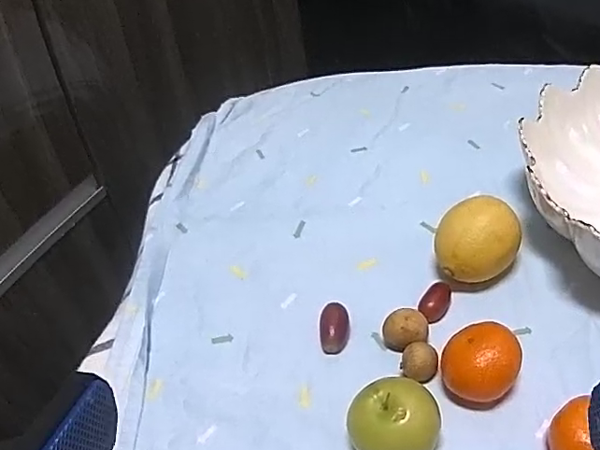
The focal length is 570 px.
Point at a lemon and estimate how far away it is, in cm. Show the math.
Pixel: (476, 242)
Edge pixels: (478, 195), (478, 283)
Size in pixels = 283 - 195 = 88 px
Physical size ~ 5.7 cm
Distance = focal length * physical size / size in pixels = 570 * 5.7 / 88 = 36.9 cm
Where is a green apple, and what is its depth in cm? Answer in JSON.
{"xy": [392, 415], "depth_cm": 26.8}
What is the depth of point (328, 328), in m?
0.349
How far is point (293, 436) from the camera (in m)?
0.306
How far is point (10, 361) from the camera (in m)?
0.550
